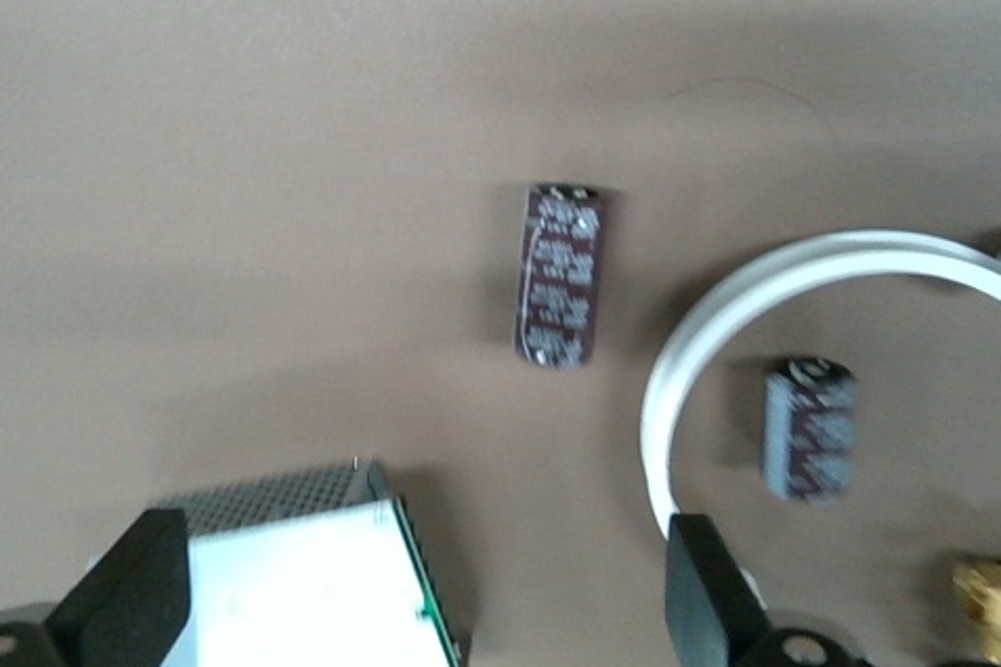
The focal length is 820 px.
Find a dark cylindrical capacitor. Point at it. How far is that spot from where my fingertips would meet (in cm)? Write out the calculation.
Where the fingertips would meet: at (427, 557), depth ≈ 16.4 cm
Dark cylindrical capacitor: at (811, 389), depth ≈ 28.7 cm
Ahead = object depth - fingertip depth = 28.7 - 16.4 = 12.3 cm
Right of the fingertips ≈ 12.8 cm
Down from the fingertips ≈ -1.3 cm
Total distance = √(ahead² + right² + down²) = √(12.3² + 12.8² + (-1.3)²) = 17.8 cm
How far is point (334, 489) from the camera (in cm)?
32.3
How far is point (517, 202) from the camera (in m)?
0.302
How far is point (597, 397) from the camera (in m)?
0.321
